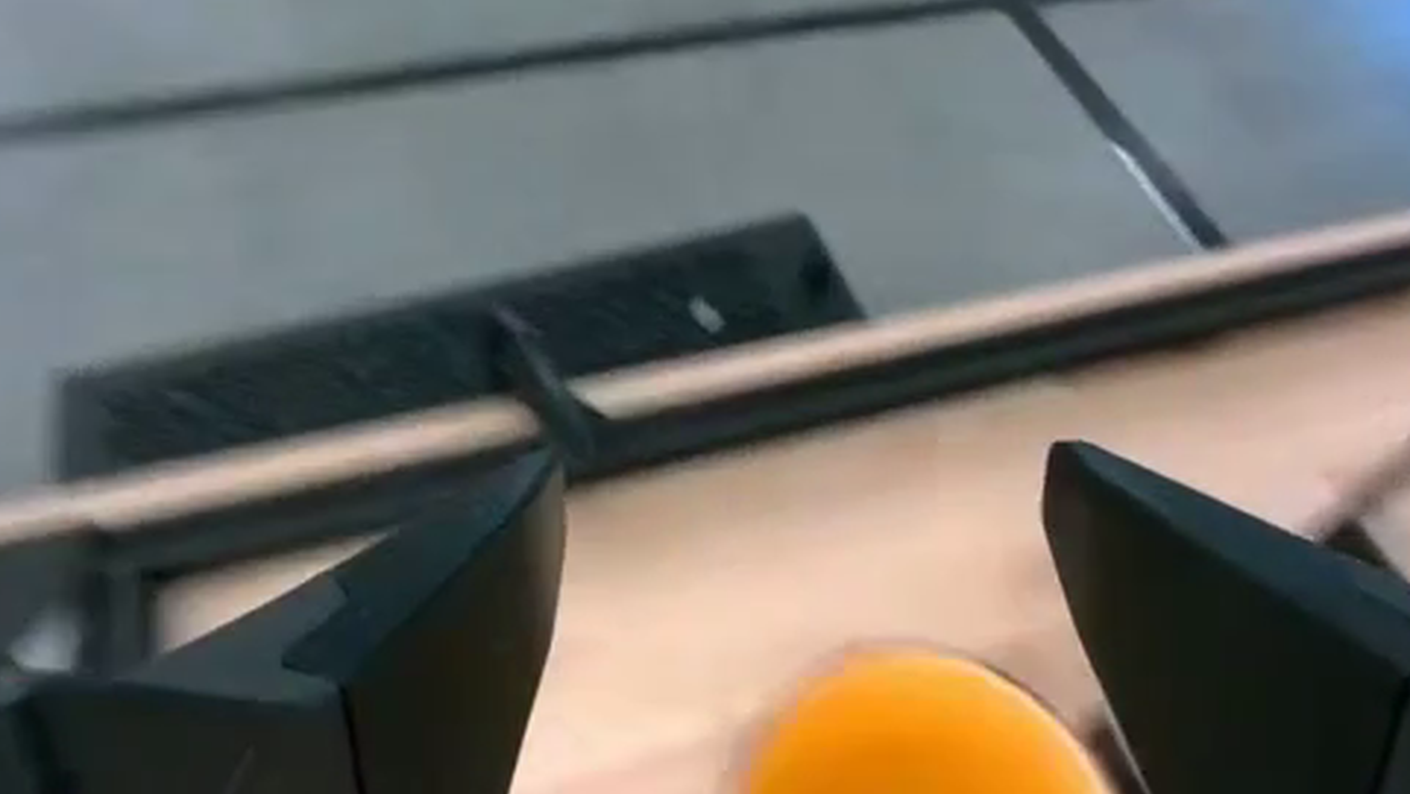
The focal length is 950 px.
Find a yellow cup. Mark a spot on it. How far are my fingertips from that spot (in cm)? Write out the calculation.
Where the fingertips would meet: pixel (801, 489), depth ≈ 11.0 cm
Yellow cup: pixel (916, 751), depth ≈ 21.9 cm
Ahead = object depth - fingertip depth = 21.9 - 11.0 = 10.9 cm
Right of the fingertips ≈ 3.7 cm
Down from the fingertips ≈ 8.0 cm
Total distance = sqrt(ahead^2 + right^2 + down^2) = sqrt(10.9^2 + 3.7^2 + 8.0^2) = 14.0 cm
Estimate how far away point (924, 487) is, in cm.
36.2
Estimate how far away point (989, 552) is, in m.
0.35
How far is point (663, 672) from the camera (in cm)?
31.1
